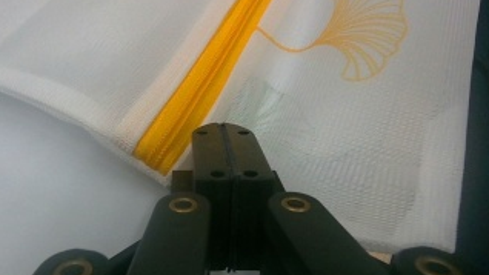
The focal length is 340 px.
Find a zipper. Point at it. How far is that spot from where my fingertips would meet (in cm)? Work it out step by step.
Where the fingertips would meet: pixel (213, 148), depth: about 10.8 cm
Zipper: pixel (211, 77), depth: about 12.1 cm
Forward = object depth - fingertip depth = 12.1 - 10.8 = 1.3 cm
Right of the fingertips: about 0.0 cm
Down from the fingertips: about -2.6 cm
Straight-line distance = sqrt(forward^2 + right^2 + down^2) = sqrt(1.3^2 + 0.0^2 + (-2.6)^2) = 2.9 cm
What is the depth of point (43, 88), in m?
0.11
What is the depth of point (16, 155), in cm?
11.7
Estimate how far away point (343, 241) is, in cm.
6.2
